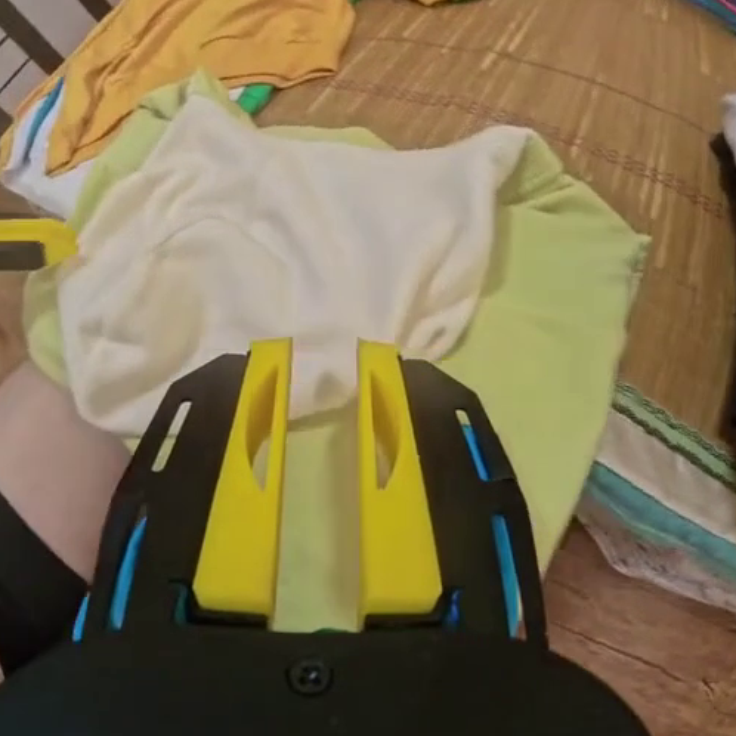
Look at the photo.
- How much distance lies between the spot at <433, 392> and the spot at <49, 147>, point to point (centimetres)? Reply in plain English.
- I get 72.7 cm.
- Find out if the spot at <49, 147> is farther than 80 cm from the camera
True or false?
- False
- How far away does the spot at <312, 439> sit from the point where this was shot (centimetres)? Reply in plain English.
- It's about 23.3 cm away.
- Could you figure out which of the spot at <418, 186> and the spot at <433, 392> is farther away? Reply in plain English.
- That would be the spot at <418, 186>.
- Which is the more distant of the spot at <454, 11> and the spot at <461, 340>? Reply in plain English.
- The farther one is the spot at <454, 11>.
